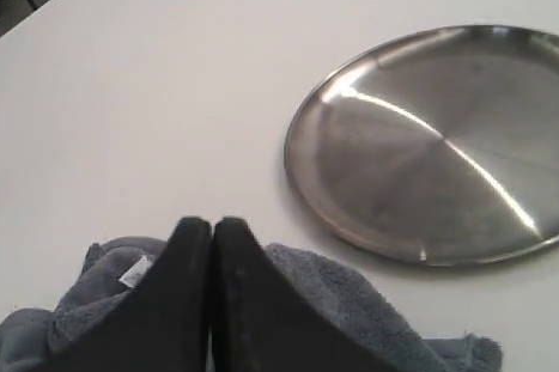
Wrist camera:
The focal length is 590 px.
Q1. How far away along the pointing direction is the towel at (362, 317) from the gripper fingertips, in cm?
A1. Around 19.6 cm forward.

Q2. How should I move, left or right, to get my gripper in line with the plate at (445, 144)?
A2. The answer is right.

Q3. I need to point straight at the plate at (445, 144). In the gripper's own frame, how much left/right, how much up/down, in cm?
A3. Shift 19.8 cm right and 10.8 cm down.

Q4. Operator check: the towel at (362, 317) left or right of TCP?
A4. Going by the photo, right.

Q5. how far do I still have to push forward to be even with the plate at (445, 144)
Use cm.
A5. 34.3 cm.

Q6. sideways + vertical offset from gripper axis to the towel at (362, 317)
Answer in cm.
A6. You'd move 9.6 cm right and 16.2 cm down.

